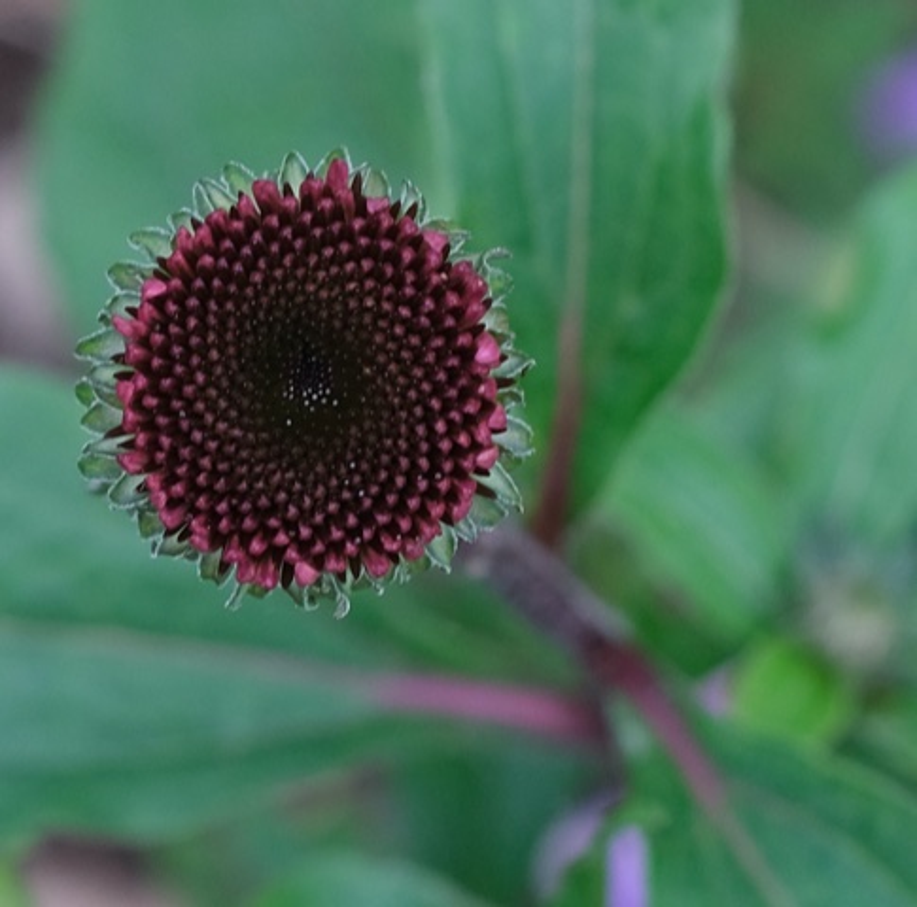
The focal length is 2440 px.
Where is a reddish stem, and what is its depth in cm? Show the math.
Position in the image: (494, 705)
Endpoints: (373, 684), (604, 728)
Size in the image = sqrt((604 - 373)**2 + (728 - 684)**2) = 235 px
Real size ~ 1.8 cm
Distance = focal length * real size / size in the image = 2440 * 1.8 / 235 = 18.7 cm
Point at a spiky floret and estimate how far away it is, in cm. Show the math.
Position in the image: (305, 384)
Endpoints: (104, 312), (520, 456)
Size in the image = sqrt((520 - 104)**2 + (456 - 312)**2) = 440 px
Real size ~ 2.6 cm
Distance = focal length * real size / size in the image = 2440 * 2.6 / 440 = 14.4 cm
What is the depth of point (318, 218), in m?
0.140
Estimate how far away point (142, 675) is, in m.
0.188
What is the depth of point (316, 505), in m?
0.141
